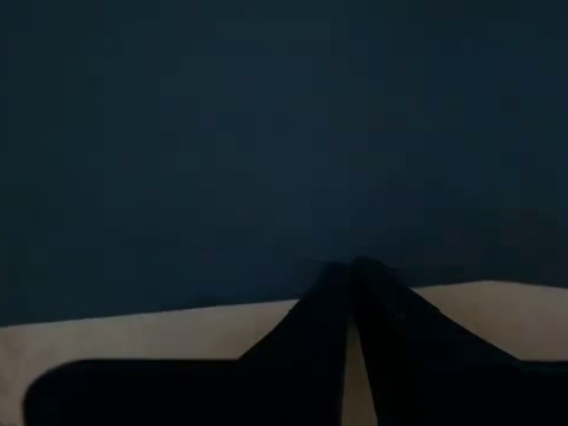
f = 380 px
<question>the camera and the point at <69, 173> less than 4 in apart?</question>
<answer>no</answer>
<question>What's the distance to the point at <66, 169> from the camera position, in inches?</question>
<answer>5.4 in</answer>
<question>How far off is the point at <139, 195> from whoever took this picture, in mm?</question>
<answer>128 mm</answer>
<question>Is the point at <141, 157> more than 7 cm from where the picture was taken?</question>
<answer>yes</answer>
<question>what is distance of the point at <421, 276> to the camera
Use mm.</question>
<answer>100 mm</answer>
